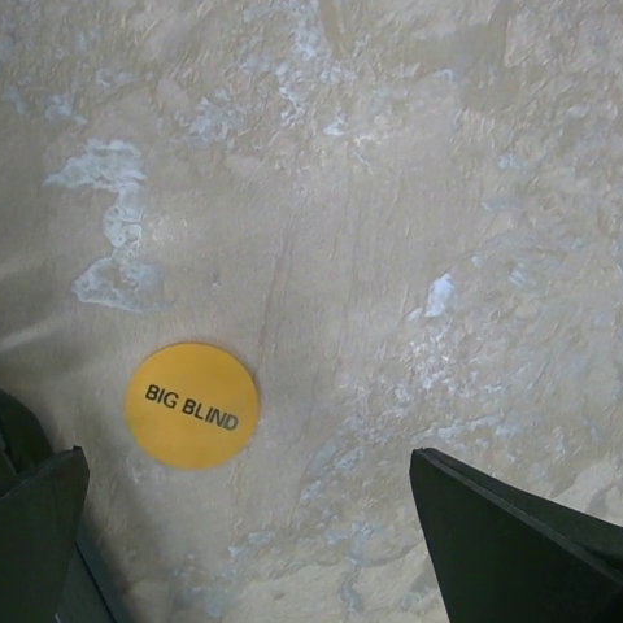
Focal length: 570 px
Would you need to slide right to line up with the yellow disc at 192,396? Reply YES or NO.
NO

